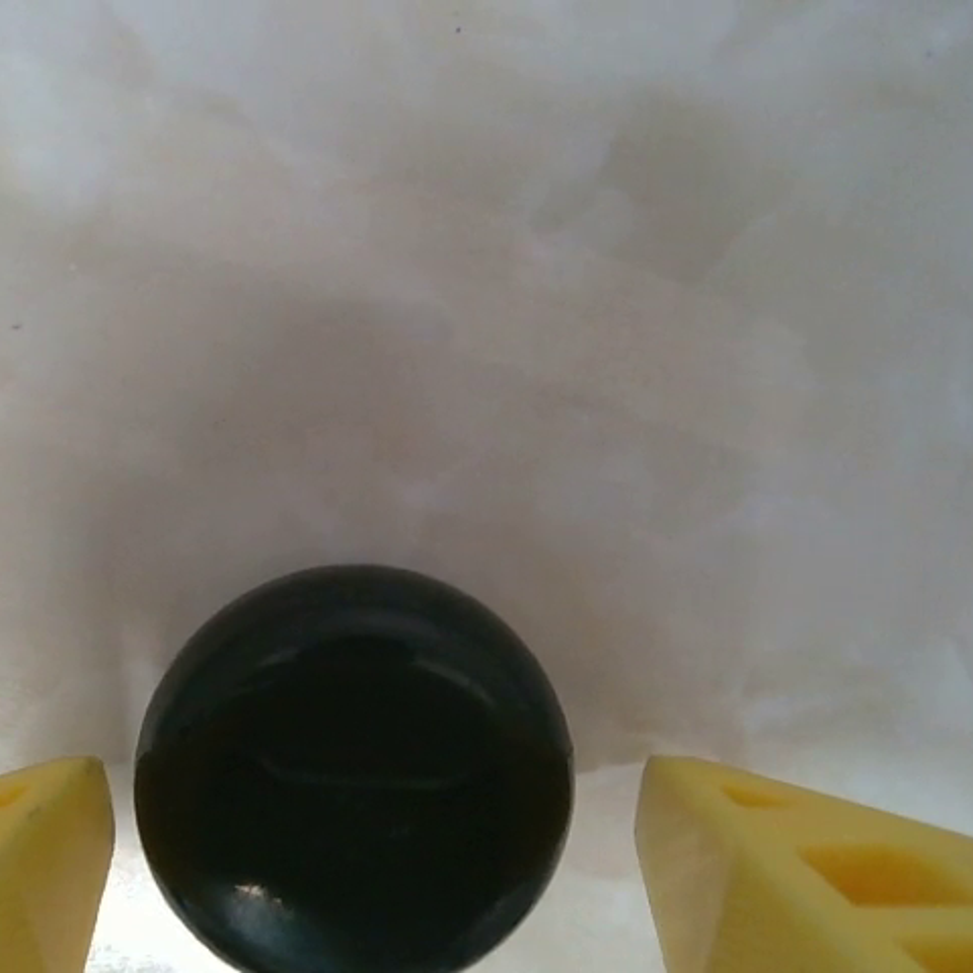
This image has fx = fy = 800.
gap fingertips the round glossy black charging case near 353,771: 1.2 centimetres
